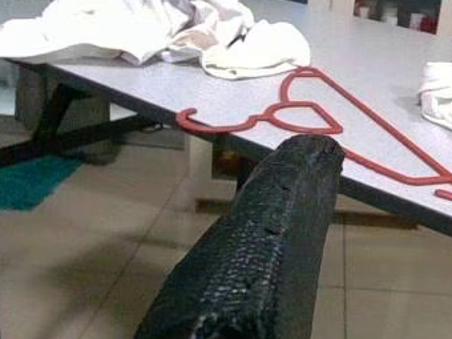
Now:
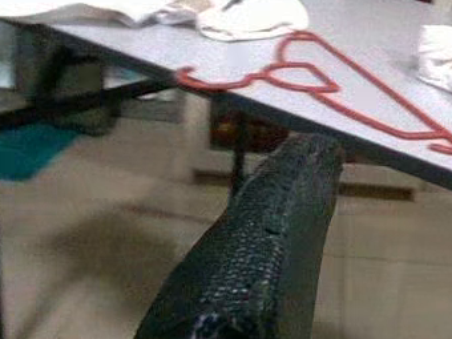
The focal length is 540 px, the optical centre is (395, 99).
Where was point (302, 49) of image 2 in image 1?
[306, 87]
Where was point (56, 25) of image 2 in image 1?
[61, 65]
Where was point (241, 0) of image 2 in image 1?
[245, 36]
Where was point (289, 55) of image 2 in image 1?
[292, 93]
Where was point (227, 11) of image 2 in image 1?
[232, 48]
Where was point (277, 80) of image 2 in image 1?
[280, 121]
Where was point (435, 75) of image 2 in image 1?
[440, 114]
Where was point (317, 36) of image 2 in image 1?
[321, 72]
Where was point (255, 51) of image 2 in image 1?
[259, 89]
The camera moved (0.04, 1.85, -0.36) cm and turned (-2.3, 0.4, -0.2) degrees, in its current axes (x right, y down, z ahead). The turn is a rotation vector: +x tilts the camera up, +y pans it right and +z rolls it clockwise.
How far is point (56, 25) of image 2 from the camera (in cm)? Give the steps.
In image 1: (61, 65)
Lens distortion: small
With the camera's turn undone = (61, 65) rotated by (2.3, -0.4, 0.2) degrees = (55, 42)
Disparity in y = 42 - 25 = 17 px
Pixels from centre = 42 - 99 = -57 px
Depth = (focal length * move down - pixels from centre * move ahead) / disparity = (540 * 1.85 - (-57) * (-0.36)) / 17 = (999 - 20.52) / 17 = 978.48 / 17 = 57.6 cm
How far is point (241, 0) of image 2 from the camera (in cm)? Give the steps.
In image 1: (245, 36)
Lens distortion: small
With the camera's turn undone = (245, 36) rotated by (2.3, -0.4, 0.2) degrees = (240, 13)
Disparity in y = 13 - 0 = 13 px
Pixels from centre = 13 - 99 = -86 px
Depth = (focal length * move down - pixels from centre * move ahead) / disparity = (540 * 1.85 - (-86) * (-0.36)) / 13 = (999 - 30.96) / 13 = 968.04 / 13 = 74.5 cm
